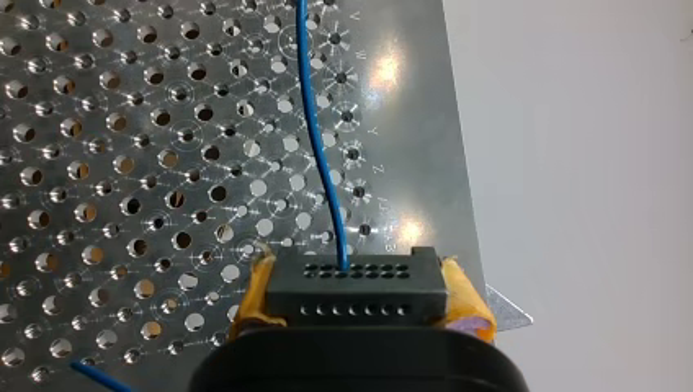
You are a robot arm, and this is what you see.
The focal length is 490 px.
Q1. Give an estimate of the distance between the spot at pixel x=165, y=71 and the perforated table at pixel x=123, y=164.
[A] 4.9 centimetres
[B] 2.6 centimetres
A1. A

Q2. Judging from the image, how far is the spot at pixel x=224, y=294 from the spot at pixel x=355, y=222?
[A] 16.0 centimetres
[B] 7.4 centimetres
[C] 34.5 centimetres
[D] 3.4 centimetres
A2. B

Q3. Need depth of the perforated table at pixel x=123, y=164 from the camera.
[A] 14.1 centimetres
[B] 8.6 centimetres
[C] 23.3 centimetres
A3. C

